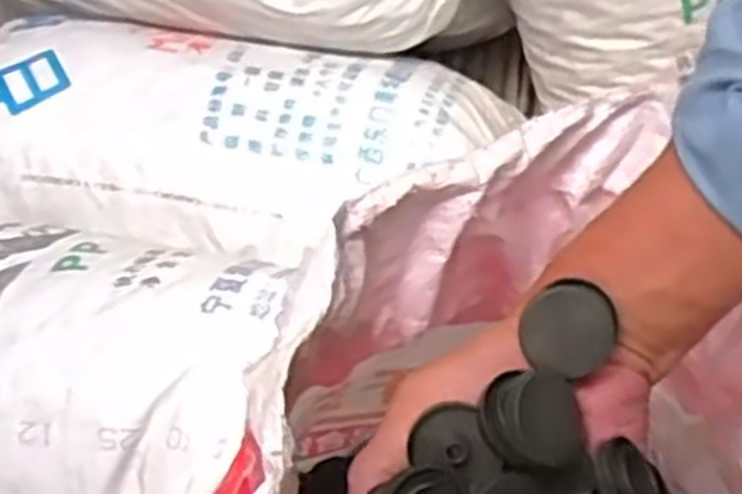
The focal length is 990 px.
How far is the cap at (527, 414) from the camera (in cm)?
34.6
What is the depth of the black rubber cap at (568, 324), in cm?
35.6
